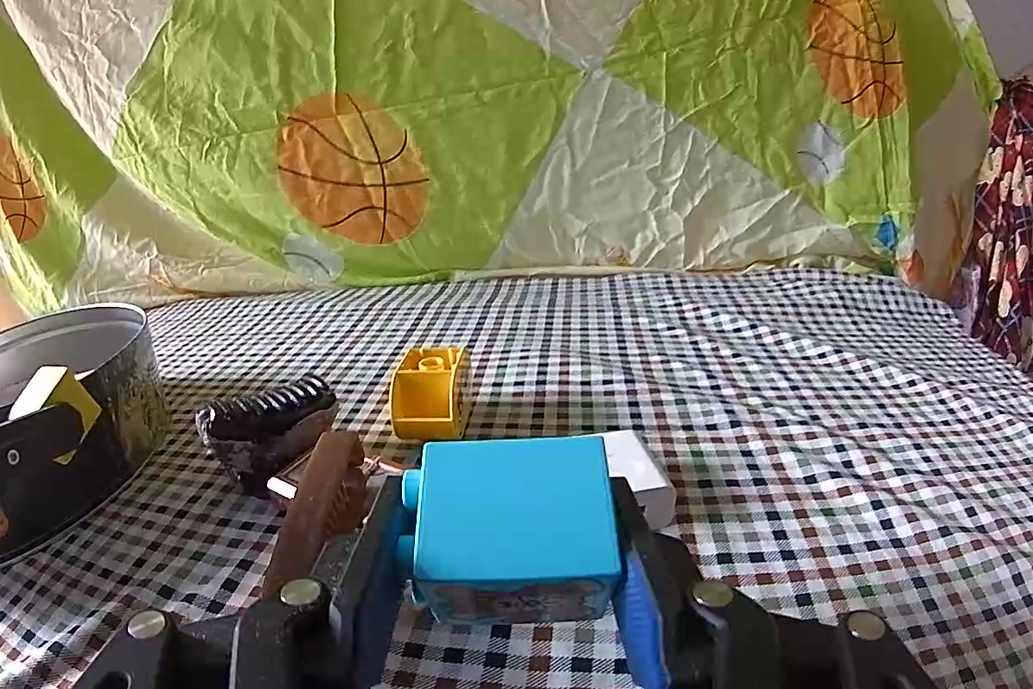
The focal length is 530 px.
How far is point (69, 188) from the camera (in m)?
0.484
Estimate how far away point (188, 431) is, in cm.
29.3
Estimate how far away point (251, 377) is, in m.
0.364
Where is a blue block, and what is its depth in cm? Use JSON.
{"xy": [518, 540], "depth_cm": 9.3}
